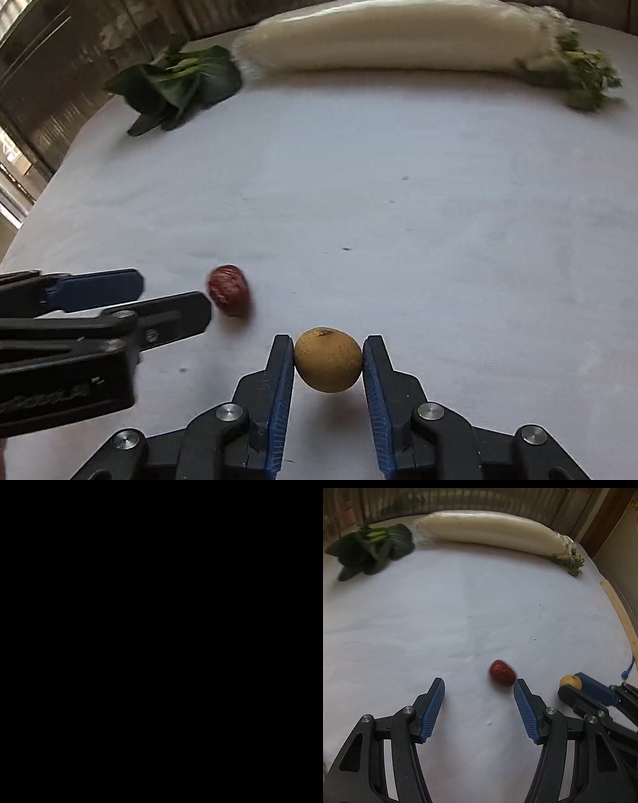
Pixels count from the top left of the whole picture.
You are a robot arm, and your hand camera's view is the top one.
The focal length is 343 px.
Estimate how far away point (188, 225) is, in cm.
22.0
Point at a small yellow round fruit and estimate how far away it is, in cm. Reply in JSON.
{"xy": [328, 358], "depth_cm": 11.1}
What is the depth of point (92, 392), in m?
0.073
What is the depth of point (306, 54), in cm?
26.8
